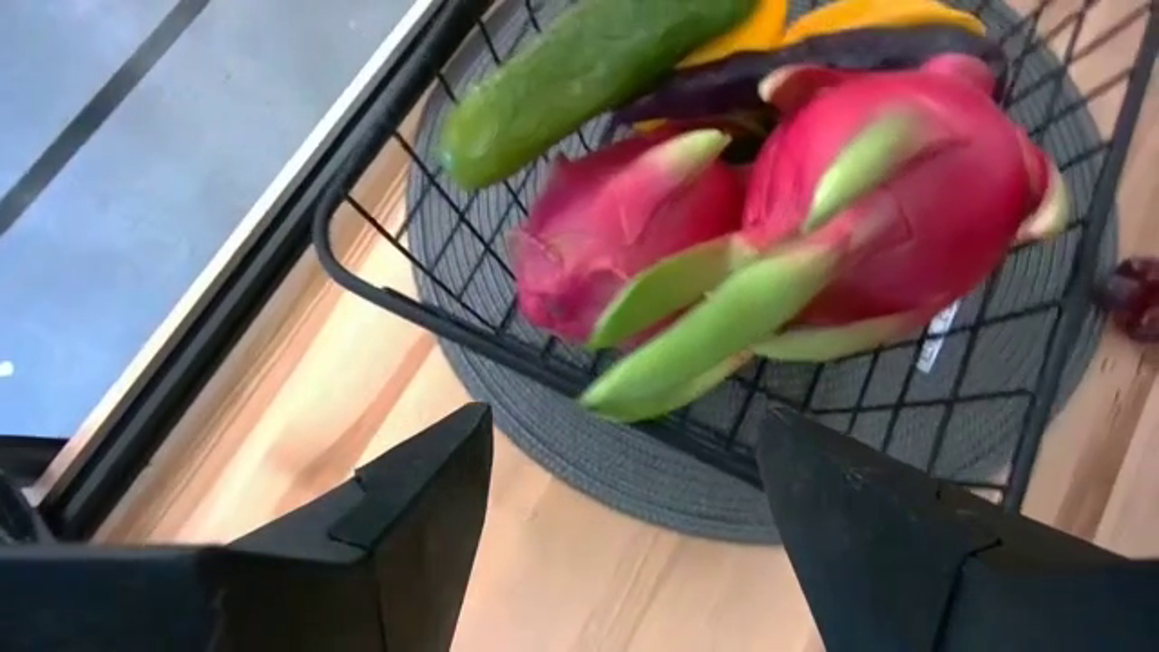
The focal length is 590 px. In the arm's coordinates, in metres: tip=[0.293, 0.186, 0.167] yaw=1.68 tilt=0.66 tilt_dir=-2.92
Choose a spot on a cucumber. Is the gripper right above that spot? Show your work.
Cucumber: pixel (618, 42)
Spot straight below the gripper: (637, 486)
Offset right in the image ≈ -0.002 m
Offset up in the image ≈ 0.154 m
Image right, in the arm's axes = (cos(yaw), sin(yaw)) = (cos(1.68), sin(1.68)) = (-0.109, 0.994)
Image up, in the arm's axes = (-sin(yaw), cos(yaw)) = (-0.994, -0.109)
Move = offset right × image right + offset up × image up = -0.002 × (-0.109, 0.994) + 0.154 × (-0.994, -0.109) = (-0.153, -0.019) m
Target = tip + move = (0.293, 0.186) + (-0.153, -0.019) = (0.140, 0.167) m
Length of the move = √((-0.153)² + (-0.019)²) = 0.154 m
Lined up (within 0.02 m)? 0.154 ≥ 0.02, so no
